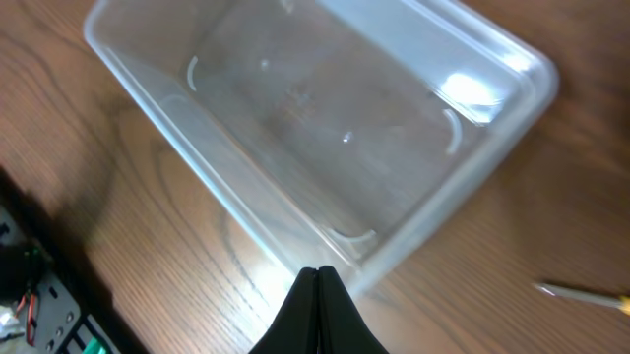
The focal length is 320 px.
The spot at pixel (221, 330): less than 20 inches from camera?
Yes.
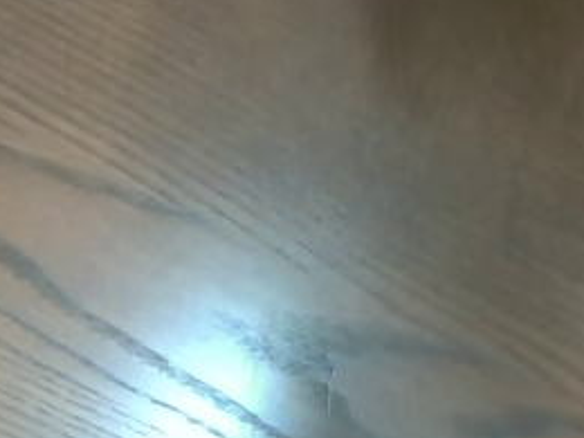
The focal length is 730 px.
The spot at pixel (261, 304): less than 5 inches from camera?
No.
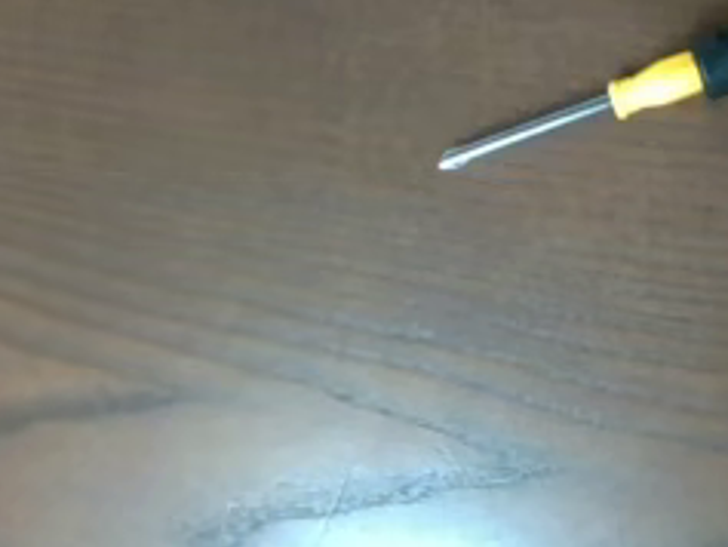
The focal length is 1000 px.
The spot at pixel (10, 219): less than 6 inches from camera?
No.
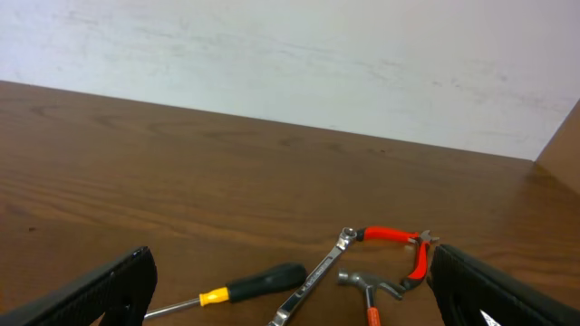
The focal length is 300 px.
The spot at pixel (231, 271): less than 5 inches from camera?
No.
